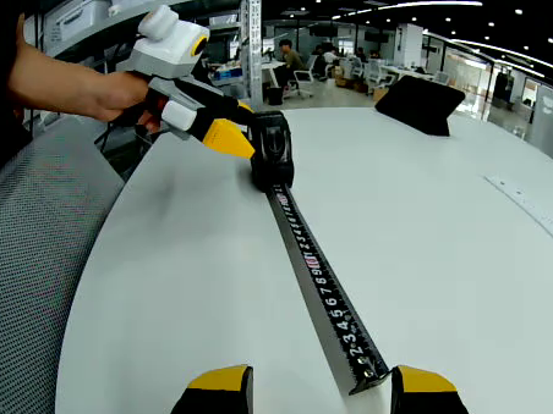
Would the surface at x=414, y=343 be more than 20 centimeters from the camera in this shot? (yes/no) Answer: no
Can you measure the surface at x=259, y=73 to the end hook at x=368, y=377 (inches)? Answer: It comes to 49 inches.
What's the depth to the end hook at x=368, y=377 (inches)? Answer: Approximately 4 inches.
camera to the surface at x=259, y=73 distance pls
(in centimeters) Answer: Approximately 112 centimeters.
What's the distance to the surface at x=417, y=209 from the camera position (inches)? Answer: 10 inches from the camera.
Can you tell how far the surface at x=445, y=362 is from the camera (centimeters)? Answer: About 11 centimeters.
